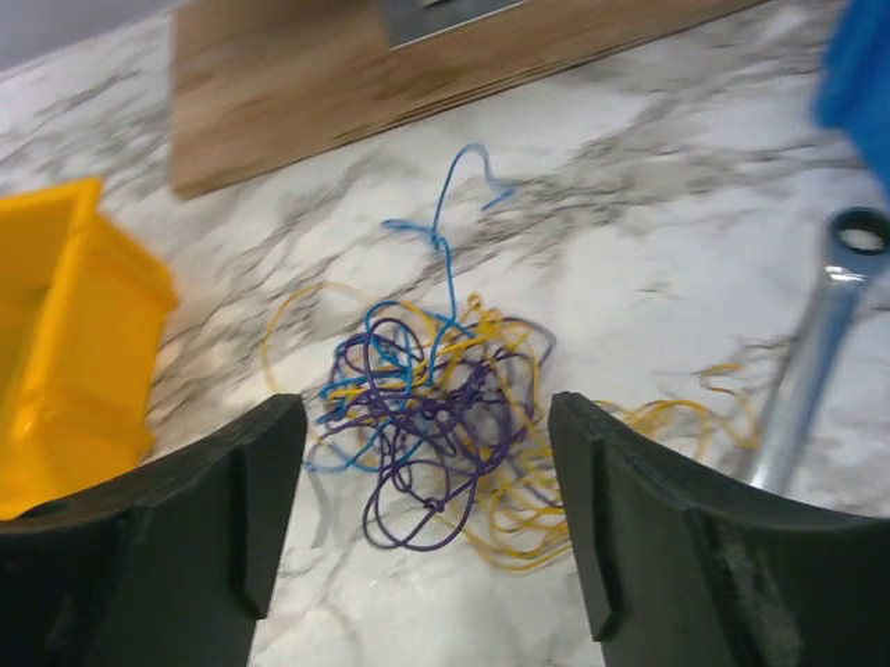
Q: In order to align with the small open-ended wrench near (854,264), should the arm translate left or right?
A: Right, judging by the image.
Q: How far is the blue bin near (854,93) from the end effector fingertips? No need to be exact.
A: approx 285 millimetres
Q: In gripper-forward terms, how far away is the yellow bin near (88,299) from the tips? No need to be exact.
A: Around 105 millimetres forward.
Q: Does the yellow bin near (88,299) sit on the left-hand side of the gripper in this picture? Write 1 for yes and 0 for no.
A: 1
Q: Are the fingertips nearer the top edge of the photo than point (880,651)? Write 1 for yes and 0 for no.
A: 1.
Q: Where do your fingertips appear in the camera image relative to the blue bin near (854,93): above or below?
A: In the camera image, the fingertips are below the blue bin near (854,93).
